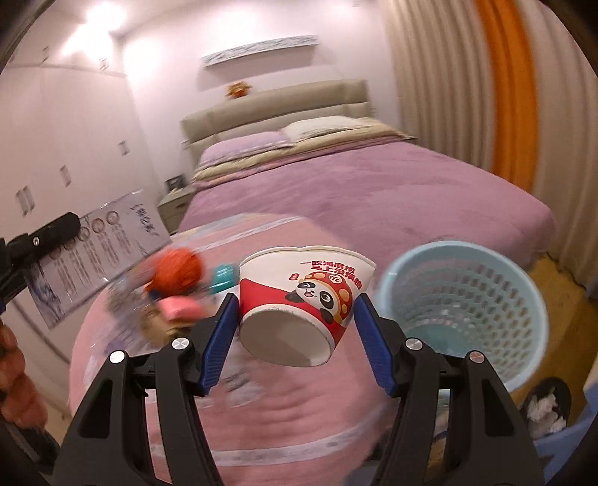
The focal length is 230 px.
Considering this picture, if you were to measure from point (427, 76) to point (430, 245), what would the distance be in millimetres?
2141

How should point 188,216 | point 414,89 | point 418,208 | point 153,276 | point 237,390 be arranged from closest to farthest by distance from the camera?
point 237,390 < point 153,276 < point 418,208 < point 188,216 < point 414,89

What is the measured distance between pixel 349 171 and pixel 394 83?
1.84m

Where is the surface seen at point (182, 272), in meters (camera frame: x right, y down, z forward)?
(-0.167, 0.041, 0.297)

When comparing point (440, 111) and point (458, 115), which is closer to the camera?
point (458, 115)

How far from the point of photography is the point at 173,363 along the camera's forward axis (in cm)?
6.0

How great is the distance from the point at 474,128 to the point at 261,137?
1.72 meters

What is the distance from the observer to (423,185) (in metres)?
0.89

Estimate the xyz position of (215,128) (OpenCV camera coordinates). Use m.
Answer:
(-0.765, -1.049, 1.833)

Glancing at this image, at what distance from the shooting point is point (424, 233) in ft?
2.06

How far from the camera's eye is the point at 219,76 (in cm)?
170.7

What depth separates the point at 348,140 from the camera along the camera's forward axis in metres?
1.59

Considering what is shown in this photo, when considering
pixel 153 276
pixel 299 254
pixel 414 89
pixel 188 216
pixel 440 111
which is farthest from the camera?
pixel 414 89

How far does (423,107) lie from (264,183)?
5.903 feet

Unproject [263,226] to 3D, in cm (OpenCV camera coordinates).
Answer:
(-7.0, -3.3, 44.7)

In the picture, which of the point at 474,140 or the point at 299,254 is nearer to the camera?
the point at 299,254

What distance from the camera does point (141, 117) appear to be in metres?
1.70

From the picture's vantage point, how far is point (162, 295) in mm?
297

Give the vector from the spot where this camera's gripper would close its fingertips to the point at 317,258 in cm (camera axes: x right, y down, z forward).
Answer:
(1.0, -2.8, 0.7)

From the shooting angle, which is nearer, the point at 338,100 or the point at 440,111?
the point at 440,111

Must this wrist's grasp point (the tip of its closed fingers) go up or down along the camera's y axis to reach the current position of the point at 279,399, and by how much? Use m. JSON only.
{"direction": "down", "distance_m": 0.115}

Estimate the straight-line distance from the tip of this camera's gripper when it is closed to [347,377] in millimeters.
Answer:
123

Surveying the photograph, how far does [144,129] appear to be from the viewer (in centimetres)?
177.1

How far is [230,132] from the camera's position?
6.128 feet

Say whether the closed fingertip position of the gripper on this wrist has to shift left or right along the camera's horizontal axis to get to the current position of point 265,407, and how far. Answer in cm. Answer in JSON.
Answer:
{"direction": "left", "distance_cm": 3.4}

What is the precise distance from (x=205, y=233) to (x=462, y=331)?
592 millimetres

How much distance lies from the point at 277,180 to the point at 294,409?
124.7 centimetres
